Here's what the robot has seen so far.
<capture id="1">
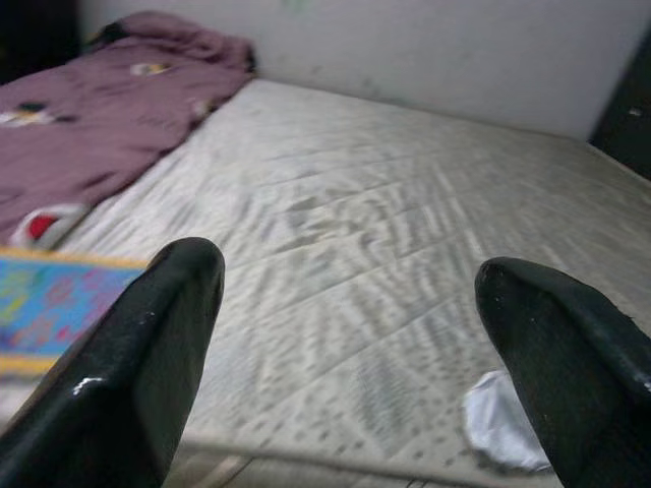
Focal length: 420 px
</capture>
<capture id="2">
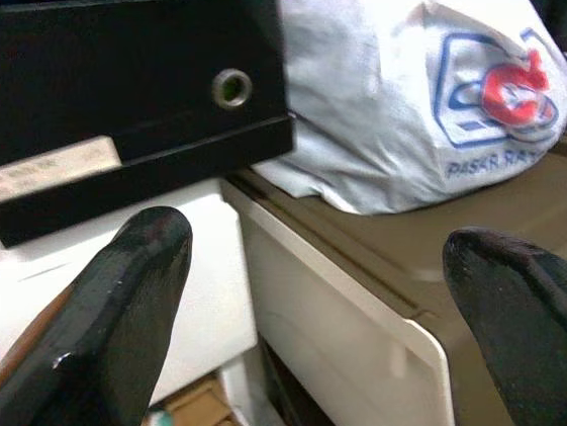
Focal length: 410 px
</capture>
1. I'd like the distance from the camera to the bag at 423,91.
Depth: 0.334 m.
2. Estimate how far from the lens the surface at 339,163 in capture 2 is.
Its depth is about 0.376 m.
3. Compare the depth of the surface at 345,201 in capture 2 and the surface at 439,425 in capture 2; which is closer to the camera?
The surface at 439,425 in capture 2 is nearer.
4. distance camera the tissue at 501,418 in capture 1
Estimated at 0.371 m.
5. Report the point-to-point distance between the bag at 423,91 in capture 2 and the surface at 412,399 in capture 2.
Roughly 0.235 m.
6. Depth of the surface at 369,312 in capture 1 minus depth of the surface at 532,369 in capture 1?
The gap is 0.425 m.
